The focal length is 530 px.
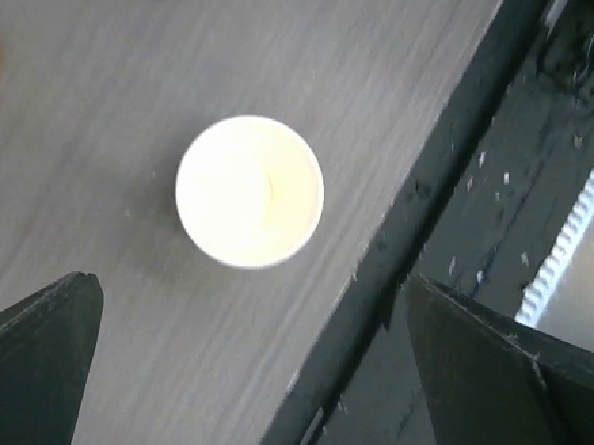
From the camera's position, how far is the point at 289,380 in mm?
418

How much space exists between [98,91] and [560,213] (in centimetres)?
39.2

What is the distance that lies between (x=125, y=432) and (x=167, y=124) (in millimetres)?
229

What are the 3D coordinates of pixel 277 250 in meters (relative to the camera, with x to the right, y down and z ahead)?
(-0.012, 0.017, 0.324)

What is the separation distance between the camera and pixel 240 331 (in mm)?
406

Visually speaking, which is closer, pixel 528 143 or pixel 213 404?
pixel 213 404

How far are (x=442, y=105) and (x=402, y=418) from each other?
0.257 metres

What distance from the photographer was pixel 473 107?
0.465 m

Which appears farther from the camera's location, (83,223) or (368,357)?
(368,357)

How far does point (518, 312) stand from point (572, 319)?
0.057 m

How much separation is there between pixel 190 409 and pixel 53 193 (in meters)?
0.188

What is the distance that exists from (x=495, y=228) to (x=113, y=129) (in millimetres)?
319

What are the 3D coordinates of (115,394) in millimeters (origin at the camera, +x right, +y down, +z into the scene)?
(-133, 126, 383)

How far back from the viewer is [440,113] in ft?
1.440

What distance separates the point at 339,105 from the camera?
0.420 m

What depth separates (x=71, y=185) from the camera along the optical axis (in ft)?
1.212

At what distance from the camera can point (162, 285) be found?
0.389 metres

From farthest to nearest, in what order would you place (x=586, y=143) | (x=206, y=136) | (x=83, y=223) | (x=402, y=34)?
(x=586, y=143), (x=402, y=34), (x=83, y=223), (x=206, y=136)

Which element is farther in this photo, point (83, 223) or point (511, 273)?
point (511, 273)

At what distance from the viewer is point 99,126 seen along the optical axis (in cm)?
37.3

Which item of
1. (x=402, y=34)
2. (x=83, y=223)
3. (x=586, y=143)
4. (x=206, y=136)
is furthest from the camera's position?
(x=586, y=143)

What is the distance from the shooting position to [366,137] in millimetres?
427

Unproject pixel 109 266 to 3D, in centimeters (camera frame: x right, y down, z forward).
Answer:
(-13.6, 3.2, 37.9)
